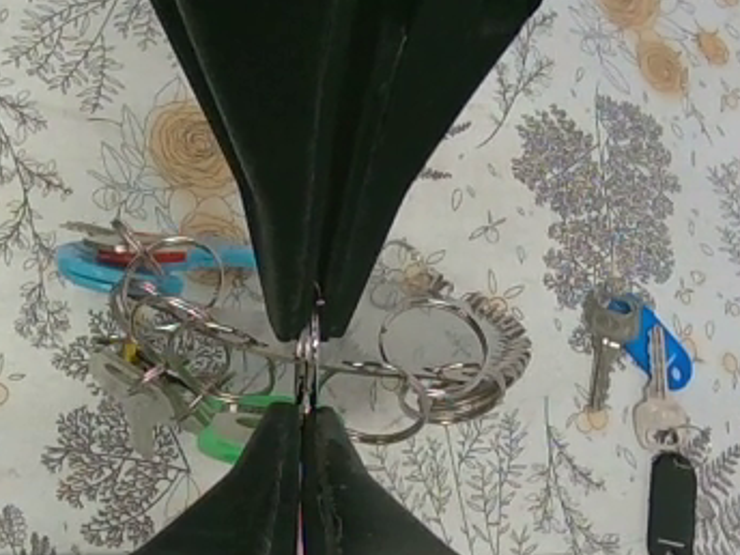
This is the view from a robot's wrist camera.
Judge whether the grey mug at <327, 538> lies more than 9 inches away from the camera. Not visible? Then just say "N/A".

N/A

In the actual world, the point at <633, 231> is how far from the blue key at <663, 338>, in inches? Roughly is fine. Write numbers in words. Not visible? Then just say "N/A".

Two inches

